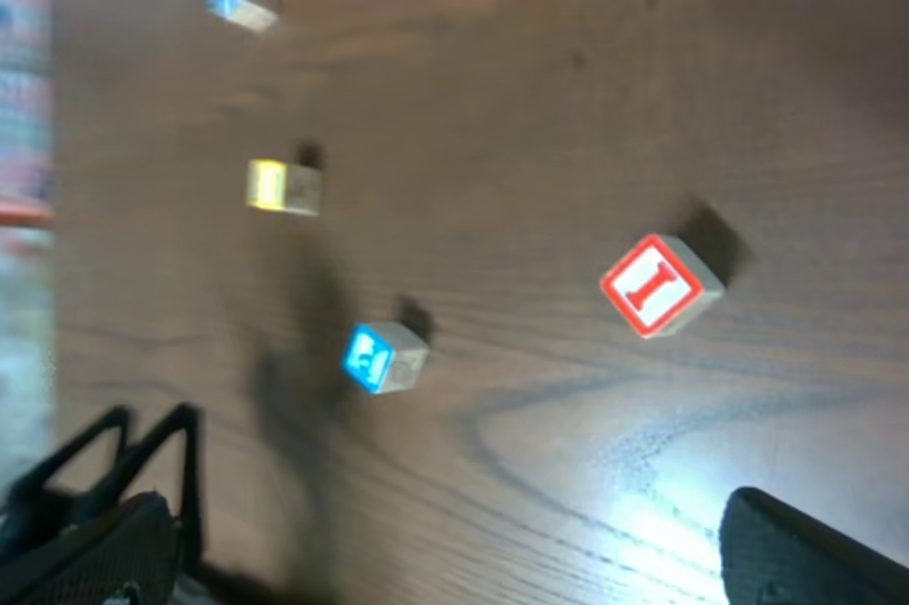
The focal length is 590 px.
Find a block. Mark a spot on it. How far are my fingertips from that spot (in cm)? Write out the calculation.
Where the fingertips would meet: pixel (437, 537), depth ≈ 9.5 cm
Block: pixel (658, 286), depth ≈ 22.0 cm
Forward = object depth − fingertip depth = 22.0 − 9.5 = 12.5 cm
Right of the fingertips ≈ 8.3 cm
Down from the fingertips ≈ -4.8 cm
Total distance = √(forward² + right² + down²) = √(12.5² + 8.3² + (-4.8)²) = 15.8 cm
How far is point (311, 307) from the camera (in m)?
0.402
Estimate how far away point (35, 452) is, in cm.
98.7
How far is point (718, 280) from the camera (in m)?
0.232
